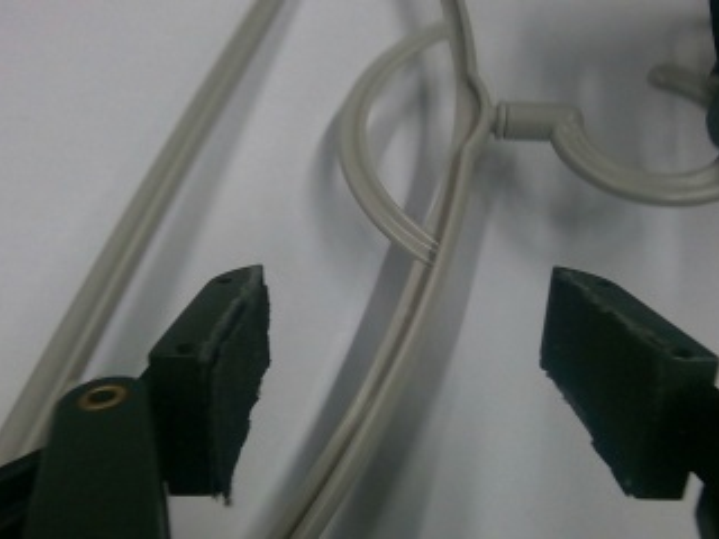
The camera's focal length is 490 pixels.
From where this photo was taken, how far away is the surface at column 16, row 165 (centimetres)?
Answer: It's 17 cm away.
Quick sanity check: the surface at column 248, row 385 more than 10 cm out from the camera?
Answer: no
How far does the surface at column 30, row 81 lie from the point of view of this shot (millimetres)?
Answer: The depth is 198 mm.
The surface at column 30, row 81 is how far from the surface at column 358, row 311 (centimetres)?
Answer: I get 17 cm.
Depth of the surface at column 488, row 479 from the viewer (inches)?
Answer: Close to 5 in.
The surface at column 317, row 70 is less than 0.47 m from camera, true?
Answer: yes
